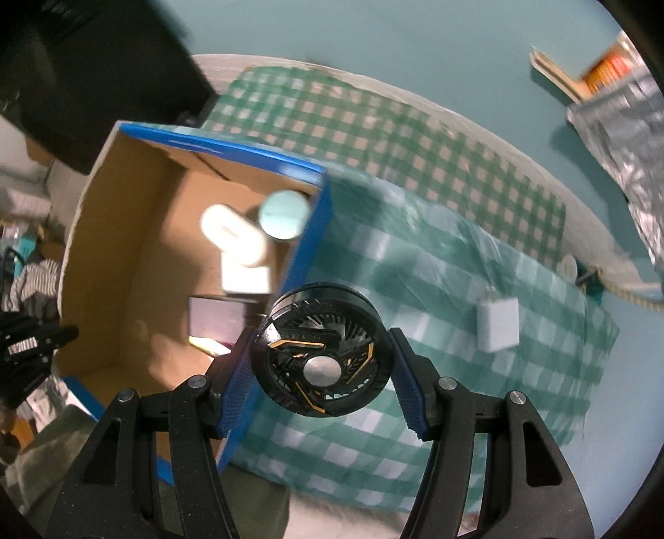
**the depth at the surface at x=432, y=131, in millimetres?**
571 millimetres.

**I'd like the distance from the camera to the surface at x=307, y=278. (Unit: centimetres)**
25.8 centimetres.

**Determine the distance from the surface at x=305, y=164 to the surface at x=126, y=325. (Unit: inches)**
12.7 inches.

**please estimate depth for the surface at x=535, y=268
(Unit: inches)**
9.3 inches.

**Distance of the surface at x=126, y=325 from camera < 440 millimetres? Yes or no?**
Yes.

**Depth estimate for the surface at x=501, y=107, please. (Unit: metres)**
0.412 metres.

